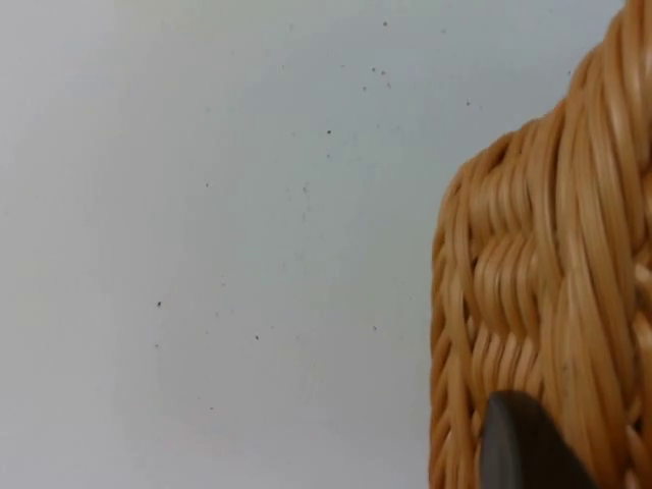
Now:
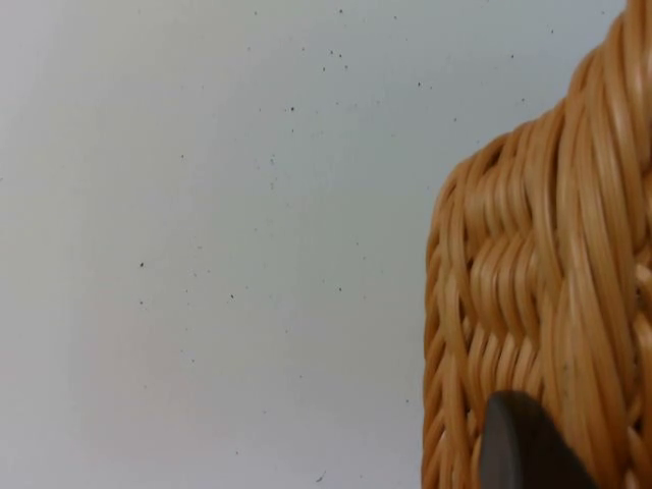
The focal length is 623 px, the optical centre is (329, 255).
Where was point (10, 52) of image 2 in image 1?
[18, 70]
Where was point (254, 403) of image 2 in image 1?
[280, 458]
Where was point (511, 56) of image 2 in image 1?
[565, 72]
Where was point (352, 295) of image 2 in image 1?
[390, 337]
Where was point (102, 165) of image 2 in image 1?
[117, 195]
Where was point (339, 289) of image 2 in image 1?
[375, 330]
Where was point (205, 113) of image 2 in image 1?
[231, 137]
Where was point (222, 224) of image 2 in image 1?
[248, 259]
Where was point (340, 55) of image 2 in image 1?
[379, 72]
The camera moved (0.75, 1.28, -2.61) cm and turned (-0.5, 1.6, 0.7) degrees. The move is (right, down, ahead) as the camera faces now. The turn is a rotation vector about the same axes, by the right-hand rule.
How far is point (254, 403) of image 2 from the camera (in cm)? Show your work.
In image 1: (280, 458)
Lens distortion: small
Without the rotation = (280, 458) rotated by (0.5, -1.6, -0.7) degrees = (265, 453)
Parallax in y = 453 - 403 = 50 px
Pixels from centre = 453 - 255 = 198 px
Depth = (focal length * move down - pixels from centre * move ahead) / parallax = (623 * 1.28 - 198 * (-2.61)) / 50 = (797.44 - (-516.78)) / 50 = 1314.22 / 50 = 26.3 cm
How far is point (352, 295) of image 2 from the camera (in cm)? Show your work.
In image 1: (390, 337)
Lens distortion: small
Without the rotation = (390, 337) rotated by (0.5, -1.6, -0.7) degrees = (373, 331)
Parallax in y = 331 - 295 = 36 px
Pixels from centre = 331 - 255 = 76 px
Depth = (focal length * move down - pixels from centre * move ahead) / parallax = (623 * 1.28 - 76 * (-2.61)) / 36 = (797.44 - (-198.36)) / 36 = 995.8 / 36 = 27.7 cm
